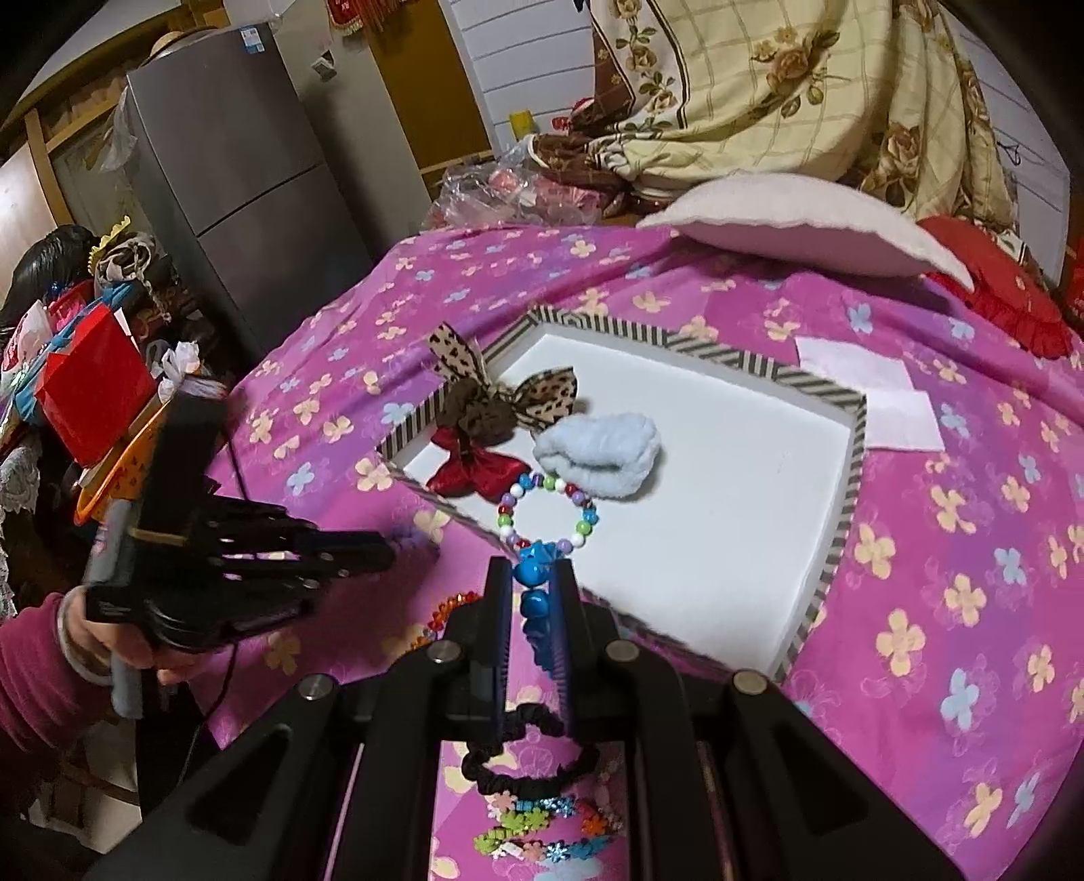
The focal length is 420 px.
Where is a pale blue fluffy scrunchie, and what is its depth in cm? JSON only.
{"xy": [603, 454], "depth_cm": 26.0}
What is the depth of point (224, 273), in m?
0.909
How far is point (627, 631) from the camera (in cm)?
22.1
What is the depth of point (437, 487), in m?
0.313
